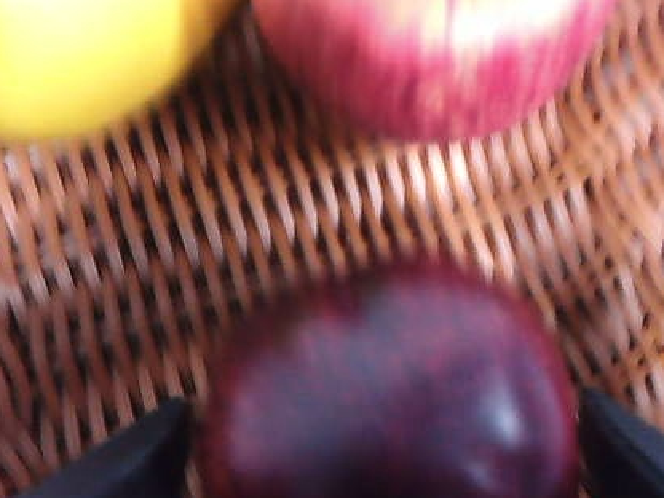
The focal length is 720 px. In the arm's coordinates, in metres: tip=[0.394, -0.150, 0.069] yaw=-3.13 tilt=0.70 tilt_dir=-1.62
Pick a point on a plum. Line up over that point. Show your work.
Plum: at (391, 463)
Where the gripper would land: (392, 414)
Offset right in the picture ≈ -0.002 m
Offset up in the picture ≈ -0.009 m
Picture right, in the arm's axes = (cos(yaw), sin(yaw)) = (cos(-3.13), sin(-3.13)) = (-1.000, -0.012)
Picture up, in the arm's axes = (-sin(yaw), cos(yaw)) = (0.012, -1.000)
Move = offset right · picture right + offset up · picture up = -0.002 · (-1.000, -0.012) + (-0.009) · (0.012, -1.000) = (0.002, 0.009) m
Target = tip + move = (0.394, -0.150) + (0.002, 0.009) = (0.396, -0.141) m
Distance to move = √(0.002² + 0.009²) = 0.009 m
Lined up before the move (within 0.02 m)? 0.009 < 0.02, so yes
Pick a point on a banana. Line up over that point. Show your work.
Banana: at (58, 0)
Where the gripper would land: (392, 414)
Offset right in the picture ≈ -0.051 m
Offset up in the picture ≈ 0.058 m
Picture right, in the arm's axes = (cos(yaw), sin(yaw)) = (cos(-3.13), sin(-3.13)) = (-1.000, -0.012)
Picture up, in the arm's axes = (-sin(yaw), cos(yaw)) = (0.012, -1.000)
Move = offset right · picture right + offset up · picture up = -0.051 · (-1.000, -0.012) + 0.058 · (0.012, -1.000) = (0.052, -0.057) m
Target = tip + move = (0.394, -0.150) + (0.052, -0.057) = (0.446, -0.207) m
Distance to move = √(0.052² + (-0.057)²) = 0.077 m
Lined up before the move (within 0.02 m)? 0.077 ≥ 0.02, so no
